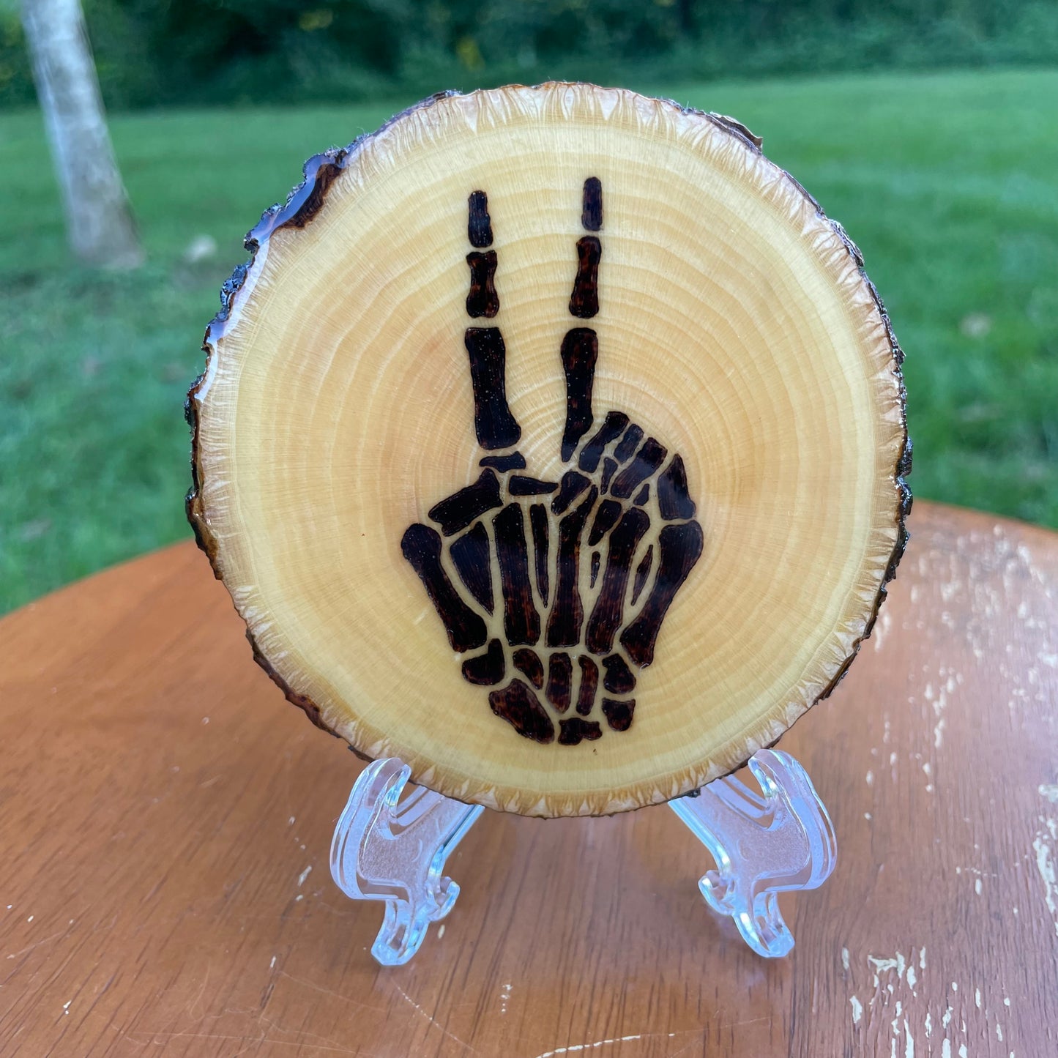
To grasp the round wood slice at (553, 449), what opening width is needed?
Just about 10.0 cm.
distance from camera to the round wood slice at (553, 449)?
That's 20.3 cm.
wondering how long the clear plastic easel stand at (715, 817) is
It measures roughly 7.5 cm.
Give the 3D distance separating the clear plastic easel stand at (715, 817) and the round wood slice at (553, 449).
Looks like 6.4 cm.
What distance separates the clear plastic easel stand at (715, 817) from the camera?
I'd say 22.4 cm.
